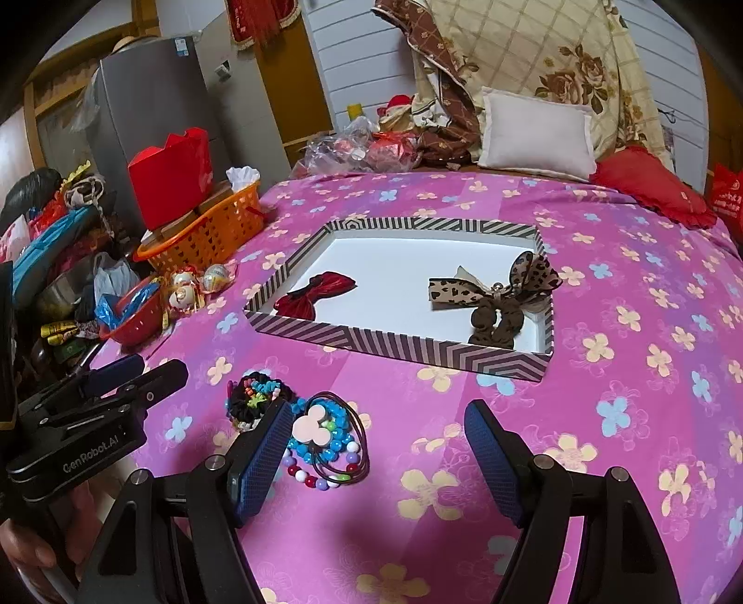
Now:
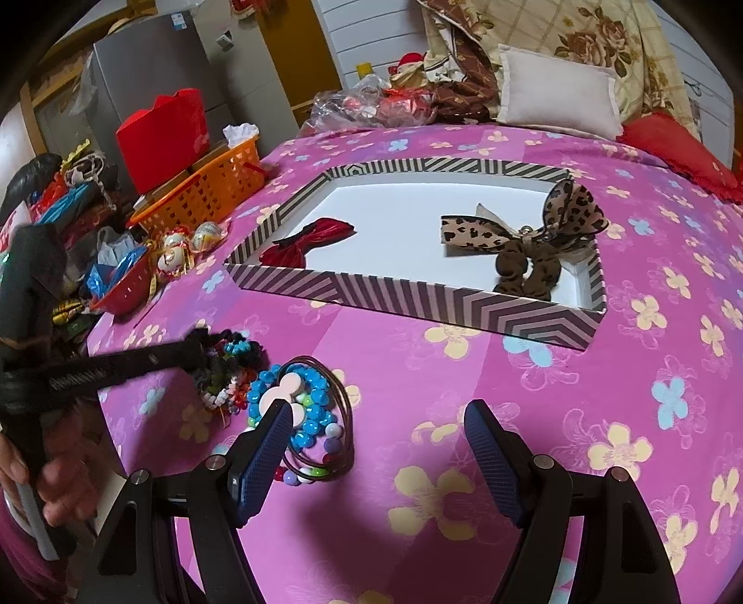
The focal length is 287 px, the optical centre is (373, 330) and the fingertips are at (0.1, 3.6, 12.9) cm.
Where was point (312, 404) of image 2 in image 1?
[336, 428]
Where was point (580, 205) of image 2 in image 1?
[539, 269]
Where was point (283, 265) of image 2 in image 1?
[298, 316]
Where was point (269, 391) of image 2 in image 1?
[299, 420]
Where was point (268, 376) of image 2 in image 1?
[296, 408]
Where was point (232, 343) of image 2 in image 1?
[261, 382]
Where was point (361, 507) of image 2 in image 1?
[377, 501]
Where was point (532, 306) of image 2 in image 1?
[497, 353]
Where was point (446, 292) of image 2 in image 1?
[434, 343]
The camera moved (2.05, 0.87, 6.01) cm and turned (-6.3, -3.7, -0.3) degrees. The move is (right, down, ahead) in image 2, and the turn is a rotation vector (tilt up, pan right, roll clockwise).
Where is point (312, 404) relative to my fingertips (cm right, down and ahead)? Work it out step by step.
Same point in image 1: (336, 428)
Lens distortion: small
Without the rotation = (336, 428) rotated by (6.3, 3.7, 0.3) degrees = (355, 393)
Shift in x = 355 - 312 = 43 px
Pixels from centre = 355 - 373 = -18 px
Depth = (focal length * move right - pixels from centre * move ahead) / shift = (287 * 2.05 - (-18) * 6.01) / 43 = (588.35 - (-108.18)) / 43 = 696.53 / 43 = 16.2 cm
Right of the camera ≈ -3.6 cm
Down from the camera ≈ 4.4 cm
Offset = (right, down, depth) - fingertips = (-3.6, 4.4, 16.2) - (0.1, 3.6, 12.9) = (-3.7, 0.8, 3.3) cm
Would closing now pinch that exact spot? no
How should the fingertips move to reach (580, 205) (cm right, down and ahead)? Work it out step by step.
Same point in image 1: (539, 269)
Lens distortion: too large to triangulate
Depth by eye ≈ 14.3 cm
Right of the camera ≈ 13.9 cm
Down from the camera ≈ -8.4 cm
Offset = (right, down, depth) - fingertips = (13.9, -8.4, 14.3) - (0.1, 3.6, 12.9) = (13.8, -12.0, 1.4) cm
Would closing now pinch that exact spot? no
